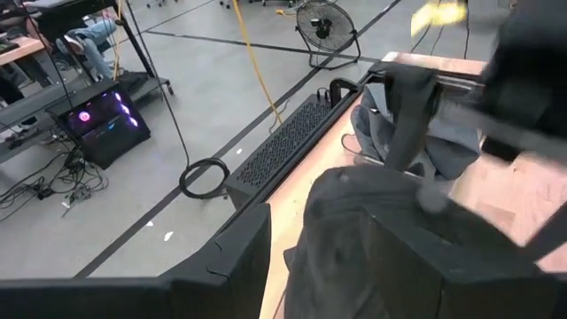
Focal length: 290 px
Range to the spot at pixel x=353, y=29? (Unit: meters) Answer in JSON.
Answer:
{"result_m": 2.51}
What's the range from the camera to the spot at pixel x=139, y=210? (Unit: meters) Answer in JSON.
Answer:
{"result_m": 1.80}
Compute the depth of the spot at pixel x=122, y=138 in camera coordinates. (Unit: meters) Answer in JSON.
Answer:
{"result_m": 2.27}
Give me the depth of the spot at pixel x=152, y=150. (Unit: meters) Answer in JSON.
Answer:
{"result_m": 2.26}
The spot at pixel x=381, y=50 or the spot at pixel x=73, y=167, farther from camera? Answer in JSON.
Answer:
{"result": "spot at pixel x=381, y=50"}
